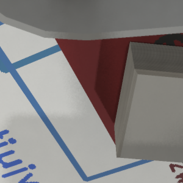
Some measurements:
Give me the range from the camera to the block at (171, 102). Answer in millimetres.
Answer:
145 millimetres
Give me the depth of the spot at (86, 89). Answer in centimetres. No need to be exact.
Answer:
17 centimetres
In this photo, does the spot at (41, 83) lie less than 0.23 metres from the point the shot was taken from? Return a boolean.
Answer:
true
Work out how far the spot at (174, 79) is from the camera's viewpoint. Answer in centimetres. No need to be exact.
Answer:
14 centimetres
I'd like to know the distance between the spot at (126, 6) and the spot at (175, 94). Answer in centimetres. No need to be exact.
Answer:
4 centimetres
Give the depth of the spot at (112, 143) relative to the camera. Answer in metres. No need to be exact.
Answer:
0.18 metres
